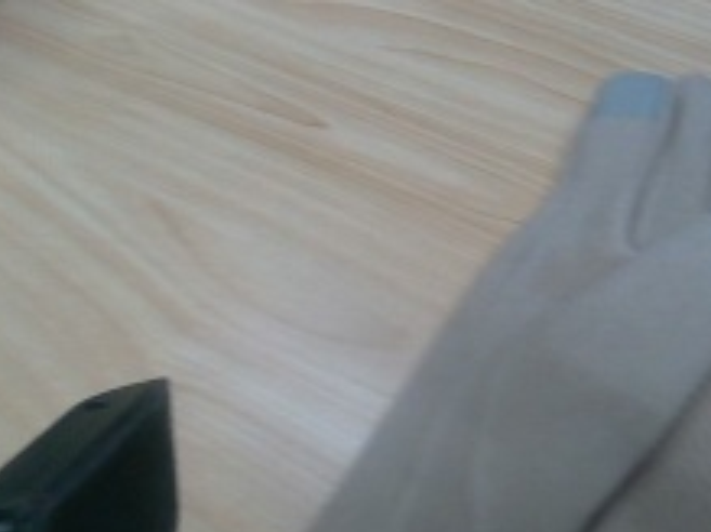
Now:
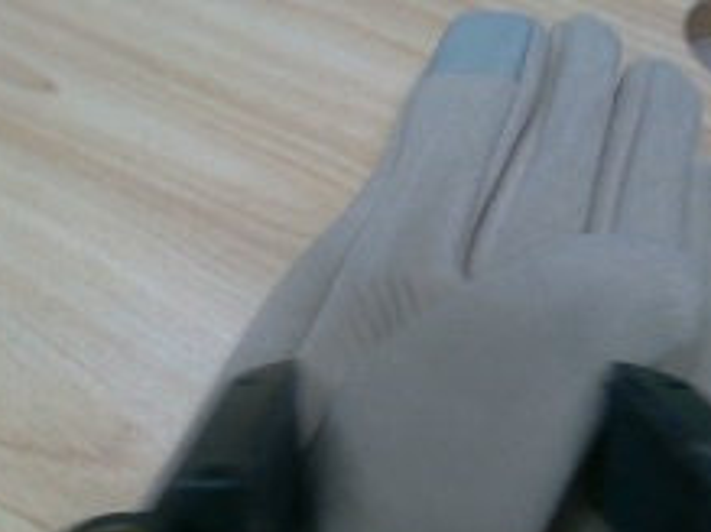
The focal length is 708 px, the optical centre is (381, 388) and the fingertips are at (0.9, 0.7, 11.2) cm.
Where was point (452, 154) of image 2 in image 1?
[615, 169]
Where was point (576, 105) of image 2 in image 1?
[694, 135]
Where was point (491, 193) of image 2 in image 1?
[641, 194]
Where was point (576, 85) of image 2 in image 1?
[693, 122]
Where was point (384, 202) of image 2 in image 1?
[571, 201]
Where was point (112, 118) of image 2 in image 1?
[364, 144]
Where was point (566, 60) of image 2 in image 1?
[686, 104]
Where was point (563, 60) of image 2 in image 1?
[684, 105]
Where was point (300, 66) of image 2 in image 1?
[490, 108]
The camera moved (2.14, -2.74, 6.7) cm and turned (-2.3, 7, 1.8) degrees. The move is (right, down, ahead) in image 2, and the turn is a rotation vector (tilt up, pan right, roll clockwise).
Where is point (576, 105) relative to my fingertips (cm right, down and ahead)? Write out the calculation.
Same point in image 1: (694, 135)
Lens distortion: small, but the parallax is too slight for a reliable depth
Estimated depth ≈ 12.9 cm
Right of the camera = (x − centre x) × depth ÷ focal length = (576 − 381) × 12.9 ÷ 708 = 3.6 cm
Down from the camera = (y − centre y) × depth ÷ focal length = (105 − 388) × 12.9 ÷ 708 = -5.2 cm
From the fingertips = (right, down, depth) − fingertips = (3.6, -5.2, 12.9) − (0.9, 0.7, 11.2) = (2.7, -5.9, 1.7) cm
Between the fingers? no
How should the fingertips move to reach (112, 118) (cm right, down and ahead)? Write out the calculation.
Same point in image 1: (364, 144)
Lens distortion: small
Corrected for the turn = (364, 144) rotated by (2.3, -7, -1.8) degrees = (267, 111)
Shift in x = 267 − 112 = 155 px
Pixels from centre = 267 − 381 = -114 px
Depth = (focal length × move right − pixels from centre × move ahead) ÷ shift = (708 × 2.14 − (-114) × 6.7) ÷ 155 = (1515.12 − (-763.8)) ÷ 155 = 2278.92 ÷ 155 = 14.7 cm
Right of the camera = (x − centre x) × depth ÷ focal length = (112 − 381) × 14.7 ÷ 708 = -5.6 cm
Down from the camera = (y − centre y) × depth ÷ focal length = (118 − 388) × 14.7 ÷ 708 = -5.6 cm
From the fingertips = (right, down, depth) − fingertips = (-5.6, -5.6, 14.7) − (0.9, 0.7, 11.2) = (-6.5, -6.3, 3.5) cm
Between the fingers? no
